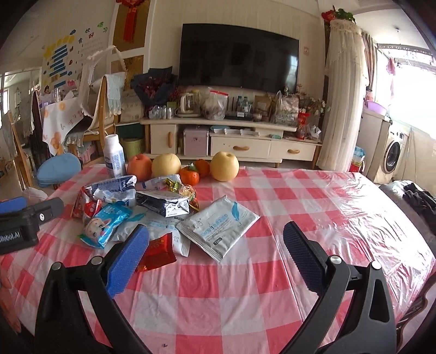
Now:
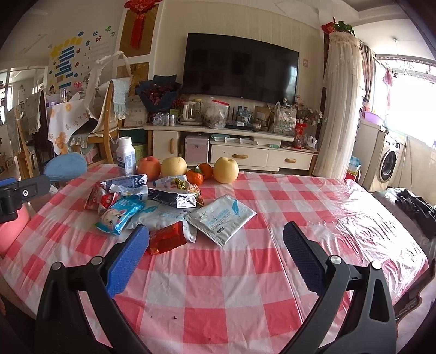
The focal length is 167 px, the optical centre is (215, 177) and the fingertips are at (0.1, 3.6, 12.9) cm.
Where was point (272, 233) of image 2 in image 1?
[277, 241]
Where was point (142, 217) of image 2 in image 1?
[128, 227]
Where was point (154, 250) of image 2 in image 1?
[141, 267]
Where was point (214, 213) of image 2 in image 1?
[210, 220]
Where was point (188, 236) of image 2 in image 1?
[179, 250]
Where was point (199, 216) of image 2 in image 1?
[193, 224]
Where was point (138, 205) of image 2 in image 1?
[123, 213]
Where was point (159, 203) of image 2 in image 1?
[147, 210]
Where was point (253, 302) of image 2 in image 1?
[255, 327]
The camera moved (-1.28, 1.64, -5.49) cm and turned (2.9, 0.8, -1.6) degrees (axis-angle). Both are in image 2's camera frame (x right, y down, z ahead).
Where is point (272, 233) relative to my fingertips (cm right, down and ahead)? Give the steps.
In image 1: (277, 241)
Lens distortion: too large to triangulate
Depth ≈ 32.5 cm
Right of the camera ≈ 12.0 cm
Down from the camera ≈ 11.8 cm
From the fingertips = (right, down, depth) - fingertips = (12.0, 11.8, 32.5) - (0.1, 3.6, 12.9) = (11.9, 8.2, 19.6) cm
If I closed now, would that point be between the fingertips? no
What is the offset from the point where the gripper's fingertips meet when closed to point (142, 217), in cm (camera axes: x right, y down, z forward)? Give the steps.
In image 1: (128, 227)
Lens distortion: too large to triangulate
Depth ≈ 30.1 cm
Right of the camera ≈ -14.4 cm
Down from the camera ≈ 7.9 cm
From the fingertips = (right, down, depth) - fingertips = (-14.4, 7.9, 30.1) - (0.1, 3.6, 12.9) = (-14.5, 4.3, 17.2) cm
If I closed now, would that point be between the fingertips? no
